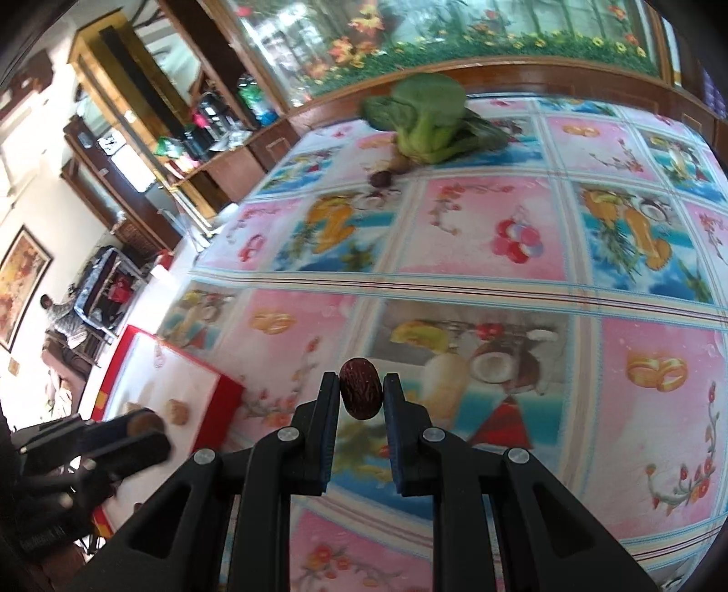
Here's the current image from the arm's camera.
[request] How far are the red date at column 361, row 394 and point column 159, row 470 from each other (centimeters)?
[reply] 21.6
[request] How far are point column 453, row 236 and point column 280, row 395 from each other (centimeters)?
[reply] 16.6
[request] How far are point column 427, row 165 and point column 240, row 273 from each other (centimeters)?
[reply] 23.1
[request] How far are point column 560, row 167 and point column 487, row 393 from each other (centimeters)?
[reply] 22.1
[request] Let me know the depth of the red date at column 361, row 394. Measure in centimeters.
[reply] 11.5
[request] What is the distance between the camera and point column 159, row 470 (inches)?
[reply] 6.7
